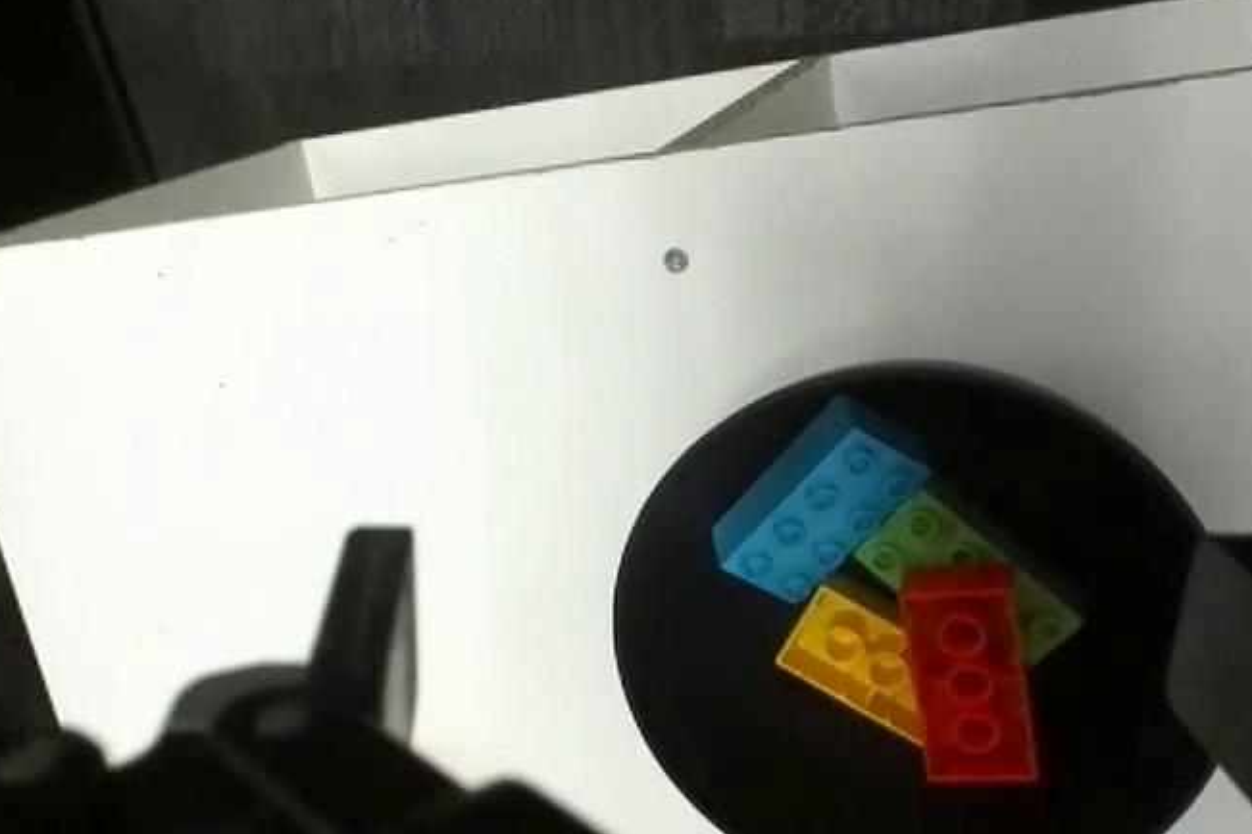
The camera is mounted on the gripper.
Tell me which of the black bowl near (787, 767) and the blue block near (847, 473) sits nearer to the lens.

the blue block

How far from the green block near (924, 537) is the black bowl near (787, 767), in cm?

9.3 cm

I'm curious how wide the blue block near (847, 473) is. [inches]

1.3 in

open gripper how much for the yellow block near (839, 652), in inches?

1.5 in

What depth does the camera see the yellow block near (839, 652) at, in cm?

42.4 cm

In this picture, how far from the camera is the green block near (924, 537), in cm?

40.4 cm

